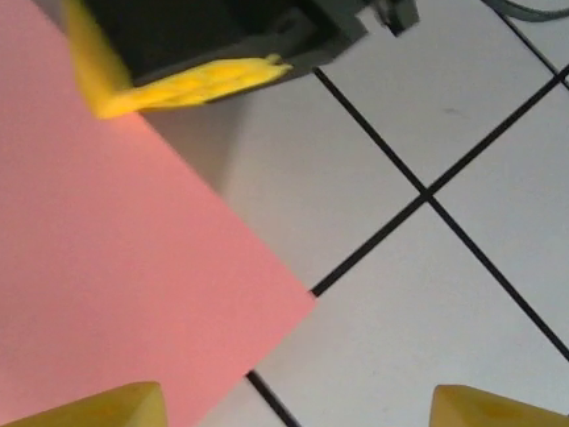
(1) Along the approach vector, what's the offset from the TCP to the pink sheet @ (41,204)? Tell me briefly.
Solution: 85 millimetres.
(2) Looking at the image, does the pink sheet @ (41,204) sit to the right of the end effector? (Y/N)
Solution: N
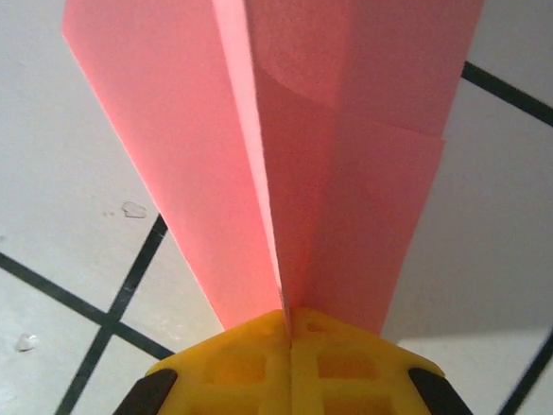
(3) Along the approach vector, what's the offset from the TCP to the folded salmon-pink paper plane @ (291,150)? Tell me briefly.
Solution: 16 millimetres.
